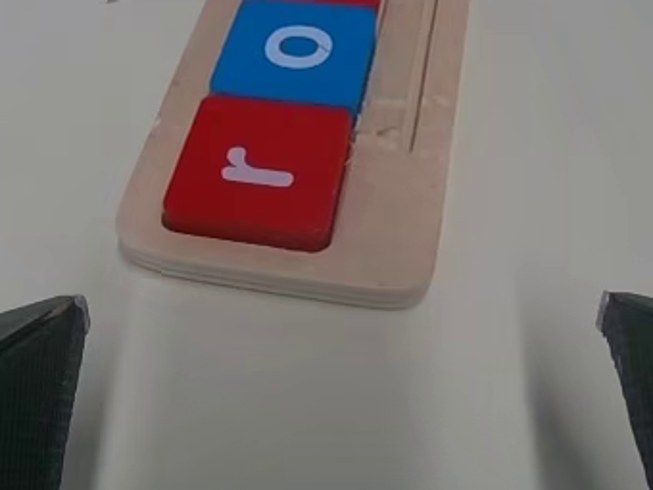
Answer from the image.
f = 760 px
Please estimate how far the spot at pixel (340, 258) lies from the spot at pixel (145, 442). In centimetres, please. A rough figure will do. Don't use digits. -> Five centimetres
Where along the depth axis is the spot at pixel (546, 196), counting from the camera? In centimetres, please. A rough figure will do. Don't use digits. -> Fifteen centimetres
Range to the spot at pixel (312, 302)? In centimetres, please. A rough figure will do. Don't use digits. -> Fourteen centimetres
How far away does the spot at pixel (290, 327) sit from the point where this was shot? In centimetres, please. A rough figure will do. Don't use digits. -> Thirteen centimetres
